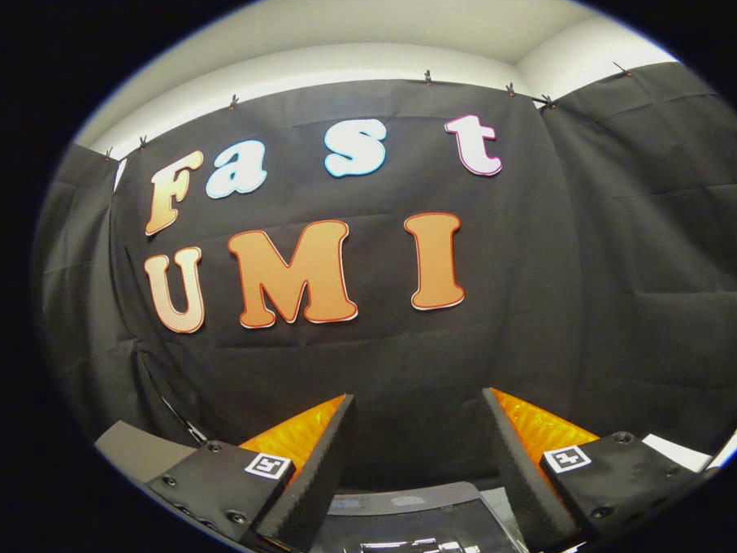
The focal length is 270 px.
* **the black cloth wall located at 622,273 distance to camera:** 0.58 metres
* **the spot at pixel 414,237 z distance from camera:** 0.76 metres
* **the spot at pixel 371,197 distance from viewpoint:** 0.77 metres
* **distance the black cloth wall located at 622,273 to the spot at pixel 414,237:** 0.73 metres
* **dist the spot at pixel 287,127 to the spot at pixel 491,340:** 1.11 metres
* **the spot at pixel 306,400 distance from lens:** 0.77 metres
